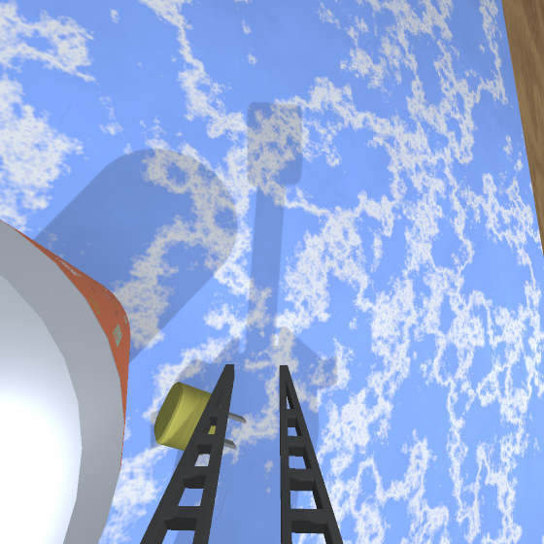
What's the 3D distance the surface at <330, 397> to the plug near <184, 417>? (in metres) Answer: 0.108m
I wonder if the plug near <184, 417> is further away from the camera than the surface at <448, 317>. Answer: nope
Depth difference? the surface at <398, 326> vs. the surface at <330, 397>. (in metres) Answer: 0.037m
